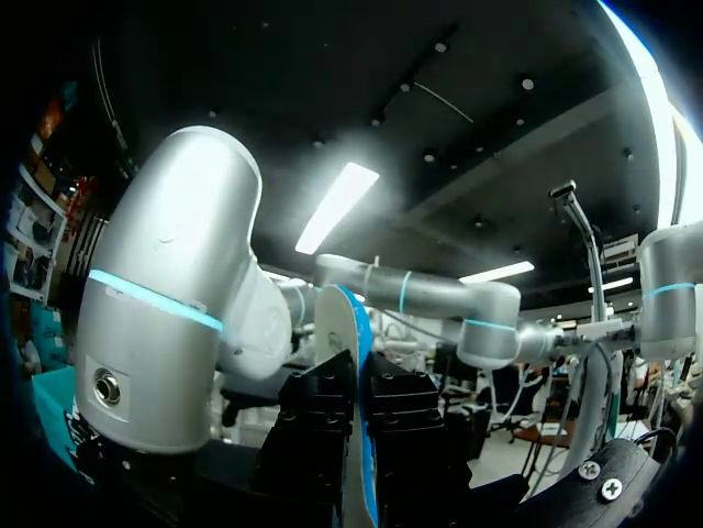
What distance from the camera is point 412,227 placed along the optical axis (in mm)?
2997

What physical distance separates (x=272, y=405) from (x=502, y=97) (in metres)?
2.606

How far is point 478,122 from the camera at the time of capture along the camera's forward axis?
1461mm

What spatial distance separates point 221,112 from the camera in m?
1.584

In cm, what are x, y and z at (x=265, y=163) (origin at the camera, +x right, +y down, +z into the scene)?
(-105.1, -121.1, 227.6)

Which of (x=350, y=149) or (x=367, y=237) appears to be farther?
(x=367, y=237)

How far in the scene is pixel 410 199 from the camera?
258.6 centimetres

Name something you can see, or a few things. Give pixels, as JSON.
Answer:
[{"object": "insole", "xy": [339, 320]}]

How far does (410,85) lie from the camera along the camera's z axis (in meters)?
1.288

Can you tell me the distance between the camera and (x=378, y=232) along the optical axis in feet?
10.881

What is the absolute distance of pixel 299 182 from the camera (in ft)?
8.348

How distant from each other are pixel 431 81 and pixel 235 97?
5.497 ft

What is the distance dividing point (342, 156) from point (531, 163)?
1.916 metres

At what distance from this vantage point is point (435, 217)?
9.069 feet

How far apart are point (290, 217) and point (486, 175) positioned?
2622 millimetres

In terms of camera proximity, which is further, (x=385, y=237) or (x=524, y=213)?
(x=385, y=237)

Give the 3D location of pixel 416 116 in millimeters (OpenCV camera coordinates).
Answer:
(482, -1274, 1568)

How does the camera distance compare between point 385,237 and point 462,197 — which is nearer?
point 462,197
